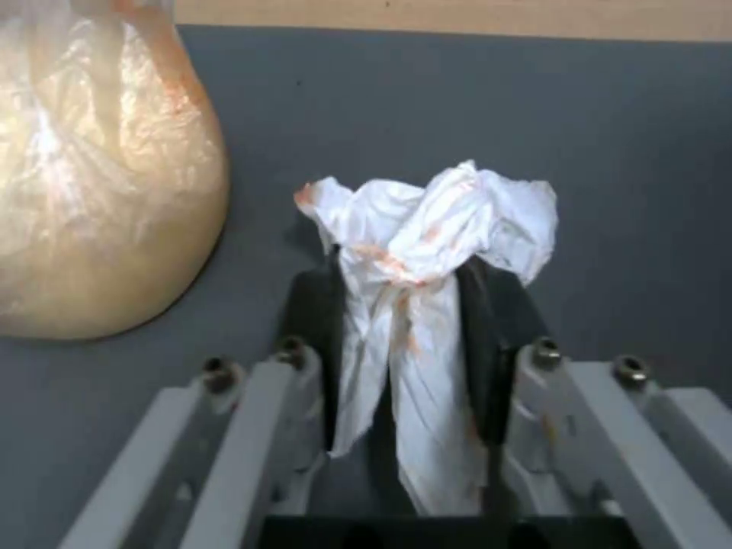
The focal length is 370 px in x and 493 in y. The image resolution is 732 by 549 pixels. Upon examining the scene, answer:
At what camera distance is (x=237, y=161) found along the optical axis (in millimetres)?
149

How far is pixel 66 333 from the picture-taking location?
10.7 cm

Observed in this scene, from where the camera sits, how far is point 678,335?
114 millimetres

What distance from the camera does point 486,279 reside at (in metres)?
0.101

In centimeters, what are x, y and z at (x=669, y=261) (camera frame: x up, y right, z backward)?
(0.4, 10.5, -12.7)

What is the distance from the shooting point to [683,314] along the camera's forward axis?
117mm

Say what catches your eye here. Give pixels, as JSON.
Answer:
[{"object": "crumpled white tissue", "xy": [427, 229]}]

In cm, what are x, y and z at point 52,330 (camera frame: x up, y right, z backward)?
(-1.2, -9.0, -10.6)

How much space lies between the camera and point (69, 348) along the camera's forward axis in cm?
11.1

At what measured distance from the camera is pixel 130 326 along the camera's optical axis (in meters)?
0.114

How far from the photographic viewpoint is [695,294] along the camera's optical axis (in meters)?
0.120
